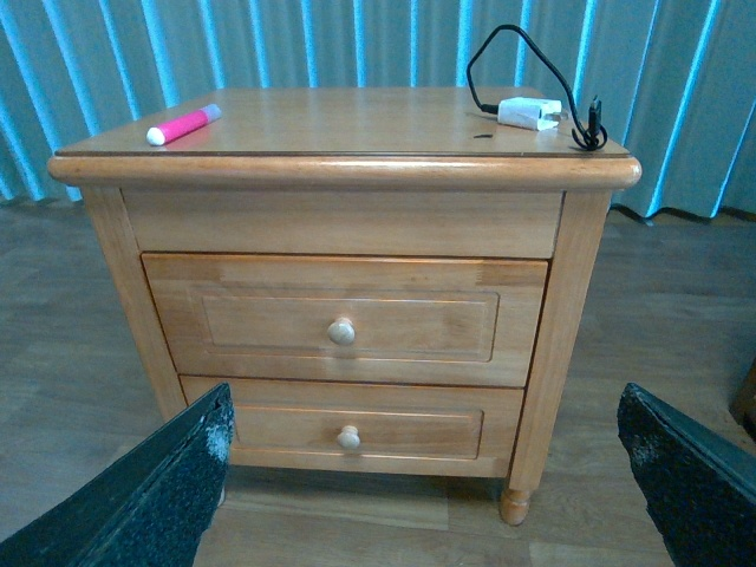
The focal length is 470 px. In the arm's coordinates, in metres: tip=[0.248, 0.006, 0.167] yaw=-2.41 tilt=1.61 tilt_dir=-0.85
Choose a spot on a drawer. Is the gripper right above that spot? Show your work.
Drawer: pixel (260, 317)
Spot straight below the gripper: below the picture
Error right in the picture ~ -0.129 m
Error up in the picture ~ 0.316 m
Picture right, in the arm's axes = (cos(yaw), sin(yaw)) = (cos(-2.41), sin(-2.41)) = (-0.744, -0.668)
Picture up, in the arm's axes = (-sin(yaw), cos(yaw)) = (0.668, -0.744)
Move = error right * picture right + error up * picture up = -0.129 * (-0.744, -0.668) + 0.316 * (0.668, -0.744) = (0.307, -0.149) m
Target = tip + move = (0.248, 0.006) + (0.307, -0.149) = (0.555, -0.143) m
Length of the move = sqrt(0.307**2 + (-0.149)**2) = 0.341 m
Lined up (within 0.02 m)? 0.341 >= 0.02, so no
